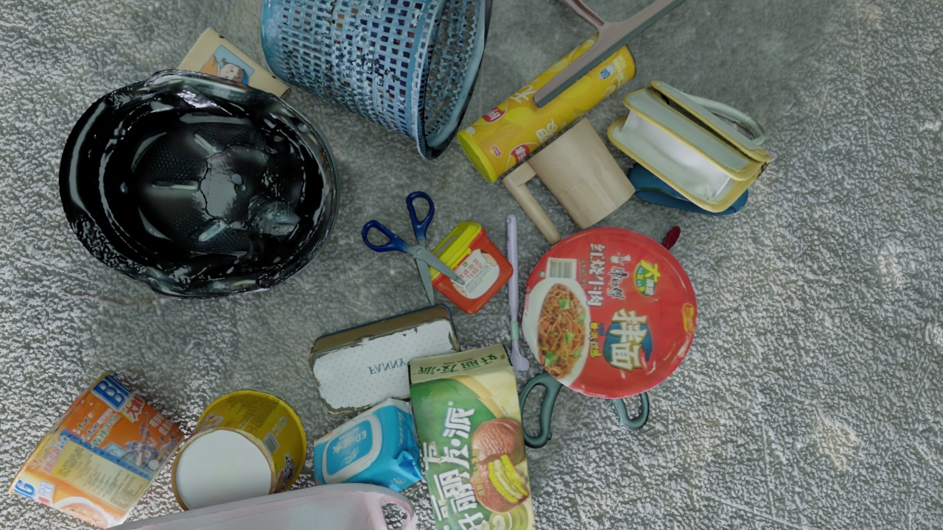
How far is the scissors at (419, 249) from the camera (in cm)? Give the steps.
Opposite edges: (406, 199), (464, 284)
Physical span across the line of sight ≈ 11.6 cm
Span in pixels = √((464 − 406)² + (284 − 199)²) = 103 px
Focal length ≈ 680 px
Depth = focal length × physical span / span in pixels = 680 × 11.6 / 103 = 76.6 cm
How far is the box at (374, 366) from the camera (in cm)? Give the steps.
Opposite edges: (316, 381), (459, 342)
Physical span across the line of sight ≈ 17.2 cm
Span in pixels = √((459 − 316)² + (381 − 342)²) = 148 px
Depth = focal length × physical span / span in pixels = 680 × 17.2 / 148 = 79.0 cm
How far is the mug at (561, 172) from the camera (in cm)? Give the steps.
Opposite edges: (527, 216), (611, 154)
Physical span across the line of sight ≈ 12.2 cm
Span in pixels = √((611 − 527)² + (216 − 154)²) = 104 px
Depth = focal length × physical span / span in pixels = 680 × 12.2 / 104 = 79.8 cm
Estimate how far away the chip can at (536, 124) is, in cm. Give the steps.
Opposite edges: (469, 160), (627, 47)
Physical span across the line of sight ≈ 22.6 cm
Span in pixels = √((627 − 469)² + (160 − 47)²) = 194 px
Depth = focal length × physical span / span in pixels = 680 × 22.6 / 194 = 79.2 cm
